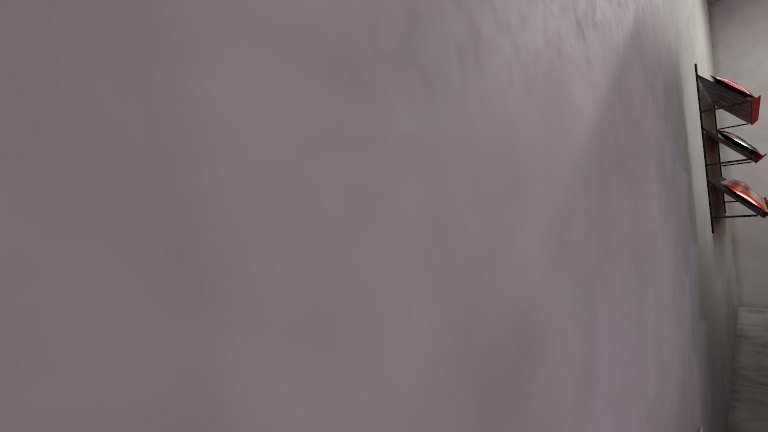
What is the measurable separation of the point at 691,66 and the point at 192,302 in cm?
234.7

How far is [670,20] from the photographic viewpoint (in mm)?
1272

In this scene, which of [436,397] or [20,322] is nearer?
[20,322]

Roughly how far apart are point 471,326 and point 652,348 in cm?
68.0

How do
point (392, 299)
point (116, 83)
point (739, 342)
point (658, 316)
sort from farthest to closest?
point (739, 342)
point (658, 316)
point (392, 299)
point (116, 83)

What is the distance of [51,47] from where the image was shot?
0.123 m

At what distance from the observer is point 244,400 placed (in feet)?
0.524

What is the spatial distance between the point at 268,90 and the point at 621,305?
658 millimetres

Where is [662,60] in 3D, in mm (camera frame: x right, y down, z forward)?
(879, -491, 1077)

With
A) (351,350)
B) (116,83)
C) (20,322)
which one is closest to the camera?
(20,322)

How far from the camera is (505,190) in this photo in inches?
13.43

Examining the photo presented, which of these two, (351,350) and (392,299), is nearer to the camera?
(351,350)

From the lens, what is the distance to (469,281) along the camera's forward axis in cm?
28.9

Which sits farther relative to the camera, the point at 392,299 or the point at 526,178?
the point at 526,178

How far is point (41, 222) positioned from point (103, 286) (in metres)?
0.029

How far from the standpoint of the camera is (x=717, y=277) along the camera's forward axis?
6.043 ft

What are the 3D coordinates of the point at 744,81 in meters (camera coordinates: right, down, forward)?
(3.073, -1.146, 2.909)

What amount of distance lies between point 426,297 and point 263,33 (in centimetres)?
19.6

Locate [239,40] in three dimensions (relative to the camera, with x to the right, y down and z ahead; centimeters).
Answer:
(-7.2, -8.7, 17.0)

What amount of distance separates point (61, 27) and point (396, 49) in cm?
18.4

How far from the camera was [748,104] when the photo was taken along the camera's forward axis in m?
1.730

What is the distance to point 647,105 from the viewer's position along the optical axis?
2.831 ft

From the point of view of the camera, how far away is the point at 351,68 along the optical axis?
218 millimetres
